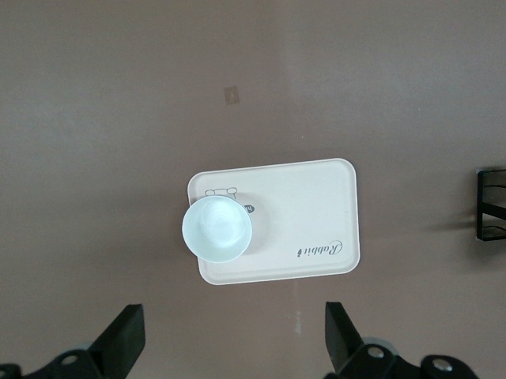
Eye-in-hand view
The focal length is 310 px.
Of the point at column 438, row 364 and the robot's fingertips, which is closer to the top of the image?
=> The robot's fingertips are nearer the top of the image than the point at column 438, row 364.
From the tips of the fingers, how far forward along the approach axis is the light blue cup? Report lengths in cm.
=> The axial distance from the jaws to the light blue cup is 39.6 cm.
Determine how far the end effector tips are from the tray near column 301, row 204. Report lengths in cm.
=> The tray lies roughly 41.8 cm from the fingertips.
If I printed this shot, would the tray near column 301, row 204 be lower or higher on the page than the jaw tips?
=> The tray near column 301, row 204 is higher in the shot.
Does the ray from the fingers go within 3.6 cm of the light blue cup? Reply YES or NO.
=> NO.
